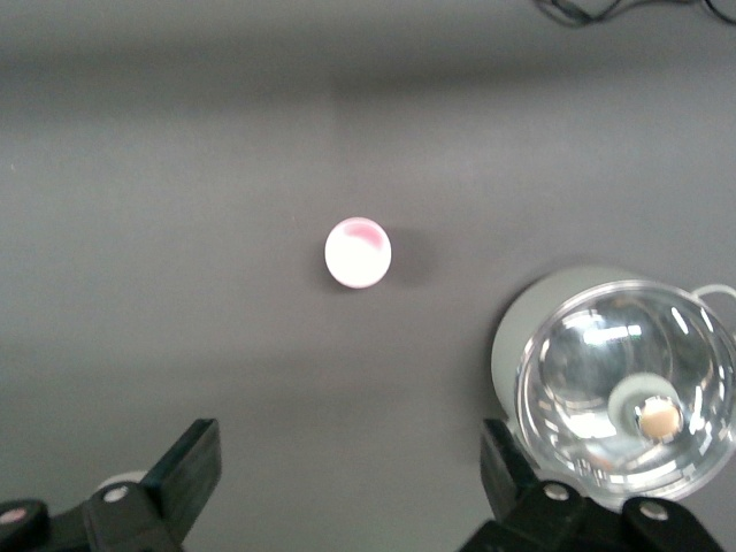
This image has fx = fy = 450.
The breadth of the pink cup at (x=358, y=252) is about 7.8 centimetres.
